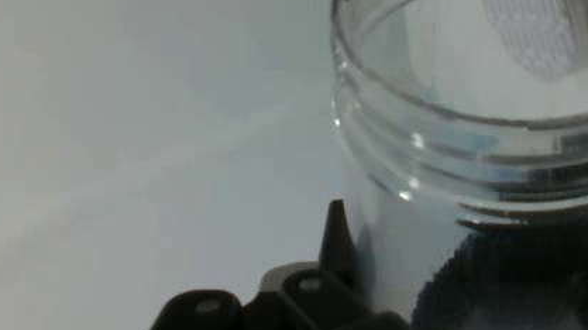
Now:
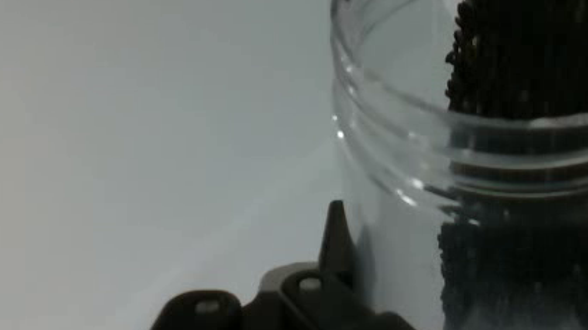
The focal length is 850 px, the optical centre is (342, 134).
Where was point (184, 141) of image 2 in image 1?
[103, 82]
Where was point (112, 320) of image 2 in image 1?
out of view
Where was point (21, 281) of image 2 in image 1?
out of view
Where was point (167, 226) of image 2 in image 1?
[60, 161]
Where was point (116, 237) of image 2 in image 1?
[5, 158]
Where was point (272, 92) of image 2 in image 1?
[205, 60]
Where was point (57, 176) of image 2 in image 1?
out of view
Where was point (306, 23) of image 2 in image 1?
[258, 3]
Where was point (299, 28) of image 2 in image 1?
[250, 7]
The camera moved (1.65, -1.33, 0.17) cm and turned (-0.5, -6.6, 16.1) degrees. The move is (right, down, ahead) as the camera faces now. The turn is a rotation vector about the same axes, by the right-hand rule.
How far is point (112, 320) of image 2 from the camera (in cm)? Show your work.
Match in image 1: out of view, so can't triangulate
Estimated depth ≈ 92.4 cm
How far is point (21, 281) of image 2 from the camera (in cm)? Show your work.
Match in image 1: out of view, so can't triangulate
Estimated depth ≈ 86.3 cm
